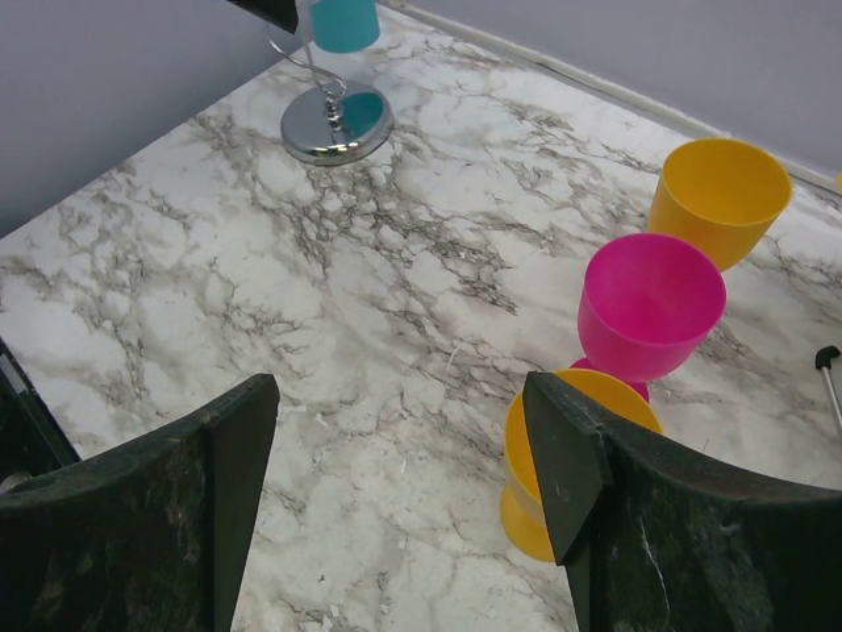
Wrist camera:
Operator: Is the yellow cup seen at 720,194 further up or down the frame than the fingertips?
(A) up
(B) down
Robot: A
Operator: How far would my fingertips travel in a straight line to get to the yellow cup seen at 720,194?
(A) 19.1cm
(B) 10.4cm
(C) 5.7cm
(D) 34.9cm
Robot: D
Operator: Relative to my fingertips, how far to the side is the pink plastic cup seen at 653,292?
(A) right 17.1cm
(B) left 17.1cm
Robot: A
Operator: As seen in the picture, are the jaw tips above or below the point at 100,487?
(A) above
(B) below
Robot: A
